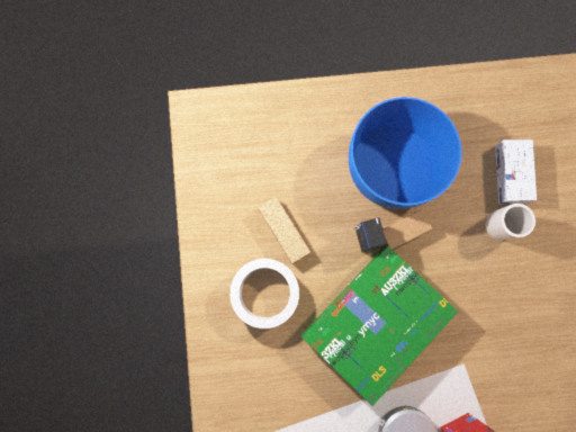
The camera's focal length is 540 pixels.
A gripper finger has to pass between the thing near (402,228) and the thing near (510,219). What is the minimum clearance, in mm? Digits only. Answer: 91
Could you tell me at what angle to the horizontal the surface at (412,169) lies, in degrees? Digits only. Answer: 0
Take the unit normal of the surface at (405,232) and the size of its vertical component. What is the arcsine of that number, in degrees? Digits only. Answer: 90
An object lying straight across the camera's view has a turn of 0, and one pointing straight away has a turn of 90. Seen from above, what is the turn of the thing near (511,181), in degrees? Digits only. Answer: 89
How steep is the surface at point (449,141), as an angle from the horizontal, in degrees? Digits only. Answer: 87
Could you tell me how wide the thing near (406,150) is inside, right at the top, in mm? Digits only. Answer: 152
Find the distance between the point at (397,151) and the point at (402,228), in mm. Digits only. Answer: 130
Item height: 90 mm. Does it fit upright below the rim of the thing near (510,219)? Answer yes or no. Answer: No
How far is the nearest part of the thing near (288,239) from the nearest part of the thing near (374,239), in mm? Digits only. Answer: 79
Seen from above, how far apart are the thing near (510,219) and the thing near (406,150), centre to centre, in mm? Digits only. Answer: 193
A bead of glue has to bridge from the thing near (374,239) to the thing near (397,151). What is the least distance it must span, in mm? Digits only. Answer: 21
